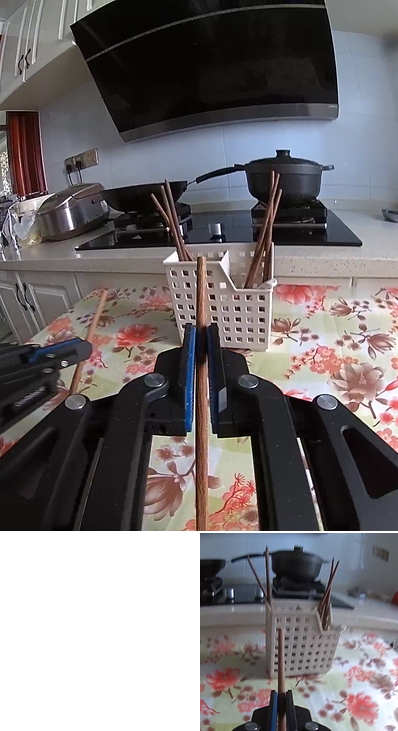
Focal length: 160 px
Query: Do you think the surface at 349,619 or the surface at 222,711 is closer to the camera? Answer in a sentence.
Result: That would be the surface at 222,711.
Query: How far is the white slotted basket near 308,646 from where the picture was taken? Tell me briefly.
Result: Roughly 31.3 cm.
Query: What's the depth to the surface at 314,656? Tell me briefly.
Result: 32.9 cm.
Query: What distance separates the surface at 347,578 from the camera? Tell me briefly.
Result: 109.0 cm.
Query: Tell me the distance from the viewpoint to the surface at 374,651. Tell me briefly.
Result: Maybe 51.0 cm.
Query: Depth of the surface at 297,721 from the viewer? Tell me briefly.
Result: Somewhere near 8.1 cm.
Query: Any idea how far the white slotted basket near 308,646 is from the surface at 211,686? Answer in a sentence.
Result: I'd say 21.2 cm.
Query: How far is the surface at 314,656 to the surface at 297,721? Answer in a sentence.
Result: The distance is about 25.0 cm.
